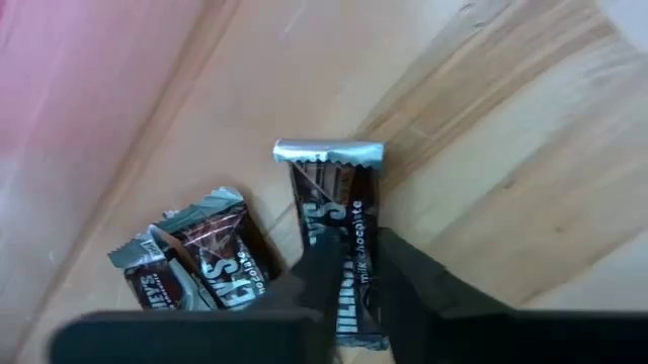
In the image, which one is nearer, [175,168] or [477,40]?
[477,40]

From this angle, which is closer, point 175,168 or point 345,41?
point 345,41

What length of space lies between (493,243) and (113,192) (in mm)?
135

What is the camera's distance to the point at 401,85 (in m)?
0.093

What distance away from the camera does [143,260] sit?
0.398 feet

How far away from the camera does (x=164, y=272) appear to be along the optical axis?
12.1cm

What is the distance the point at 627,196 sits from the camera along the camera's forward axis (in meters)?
0.095

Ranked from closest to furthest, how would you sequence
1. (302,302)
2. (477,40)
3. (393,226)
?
1. (302,302)
2. (477,40)
3. (393,226)

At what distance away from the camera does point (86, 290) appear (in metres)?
0.143

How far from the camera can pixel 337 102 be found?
0.097m

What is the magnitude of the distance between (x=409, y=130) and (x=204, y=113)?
0.064 meters

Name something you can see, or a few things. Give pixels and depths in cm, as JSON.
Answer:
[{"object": "dark brown-and-silver bar", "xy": [334, 218], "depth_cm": 10.0}]

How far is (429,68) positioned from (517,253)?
0.066 m

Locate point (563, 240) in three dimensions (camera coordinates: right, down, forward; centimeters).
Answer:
(7.5, 1.7, 10.3)

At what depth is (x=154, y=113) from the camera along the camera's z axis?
0.107 meters

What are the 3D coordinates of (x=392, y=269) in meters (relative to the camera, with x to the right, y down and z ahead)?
(0.016, 0.021, 0.080)

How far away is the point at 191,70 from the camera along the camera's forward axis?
0.100 meters

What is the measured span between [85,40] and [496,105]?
125 millimetres
